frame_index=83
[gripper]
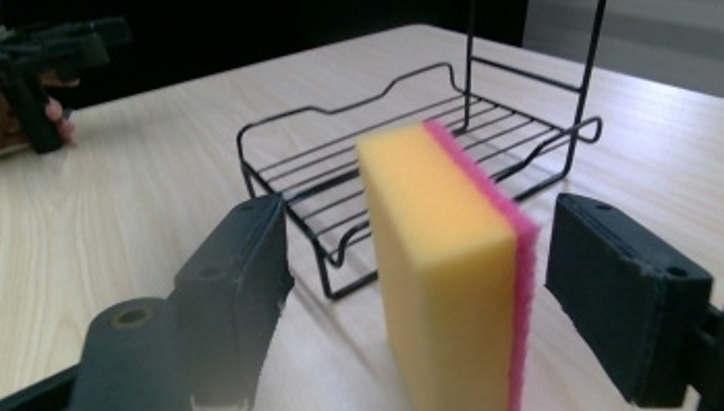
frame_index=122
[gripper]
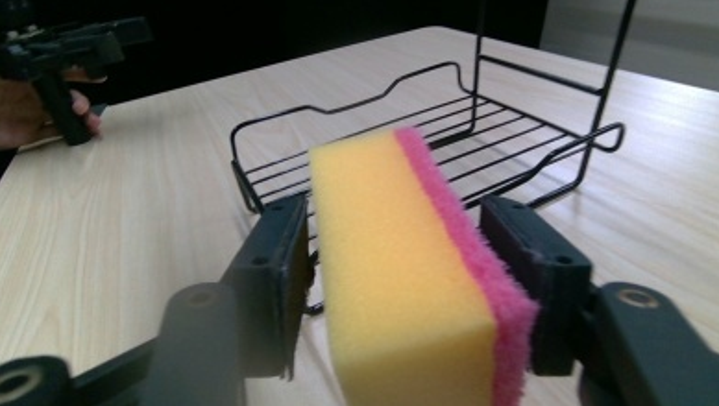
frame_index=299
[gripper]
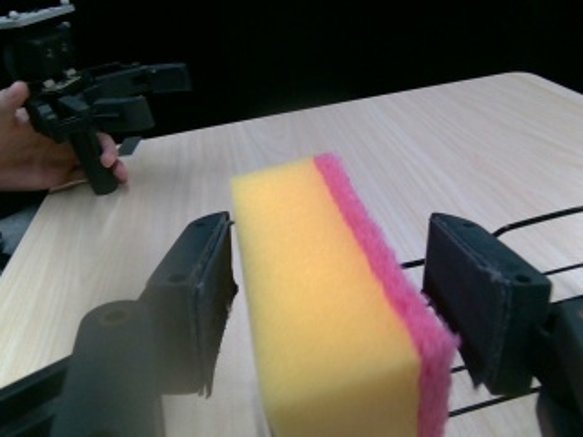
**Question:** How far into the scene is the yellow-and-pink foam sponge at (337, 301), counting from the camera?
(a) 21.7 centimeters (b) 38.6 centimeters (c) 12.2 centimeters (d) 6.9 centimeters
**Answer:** d

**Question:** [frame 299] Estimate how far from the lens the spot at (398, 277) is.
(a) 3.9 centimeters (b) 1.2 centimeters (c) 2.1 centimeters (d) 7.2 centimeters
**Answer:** d

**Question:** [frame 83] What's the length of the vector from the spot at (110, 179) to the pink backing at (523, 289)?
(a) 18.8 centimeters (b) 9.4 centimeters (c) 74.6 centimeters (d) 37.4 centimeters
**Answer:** d

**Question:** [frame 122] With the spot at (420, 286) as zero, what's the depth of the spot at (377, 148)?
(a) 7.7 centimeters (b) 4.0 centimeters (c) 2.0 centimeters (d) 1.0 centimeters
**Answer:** b

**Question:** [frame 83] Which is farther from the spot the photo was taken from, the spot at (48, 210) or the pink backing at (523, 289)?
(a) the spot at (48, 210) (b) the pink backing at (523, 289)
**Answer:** a

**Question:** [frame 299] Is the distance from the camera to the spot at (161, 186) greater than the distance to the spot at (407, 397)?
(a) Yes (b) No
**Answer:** a

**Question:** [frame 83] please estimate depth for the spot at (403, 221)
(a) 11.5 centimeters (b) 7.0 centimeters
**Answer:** a

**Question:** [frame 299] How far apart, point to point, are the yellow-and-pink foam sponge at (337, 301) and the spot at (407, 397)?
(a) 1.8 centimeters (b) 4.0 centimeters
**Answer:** a

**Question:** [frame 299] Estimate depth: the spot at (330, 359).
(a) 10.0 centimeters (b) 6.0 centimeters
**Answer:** b

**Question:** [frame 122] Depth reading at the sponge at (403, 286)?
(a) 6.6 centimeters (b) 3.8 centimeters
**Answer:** a

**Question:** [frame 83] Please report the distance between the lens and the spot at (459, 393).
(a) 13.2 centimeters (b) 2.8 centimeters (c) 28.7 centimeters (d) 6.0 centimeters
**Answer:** a

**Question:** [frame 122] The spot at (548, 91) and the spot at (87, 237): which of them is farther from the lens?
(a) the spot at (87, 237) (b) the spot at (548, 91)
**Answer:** b

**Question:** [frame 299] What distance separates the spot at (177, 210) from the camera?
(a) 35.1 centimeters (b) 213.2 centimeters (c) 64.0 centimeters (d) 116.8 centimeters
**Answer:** a

